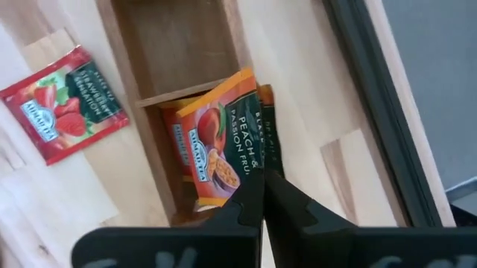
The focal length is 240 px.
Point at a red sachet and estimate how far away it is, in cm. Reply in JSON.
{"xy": [63, 100], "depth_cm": 18.1}
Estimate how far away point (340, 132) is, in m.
0.207
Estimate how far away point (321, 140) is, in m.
0.207
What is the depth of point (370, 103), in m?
0.197
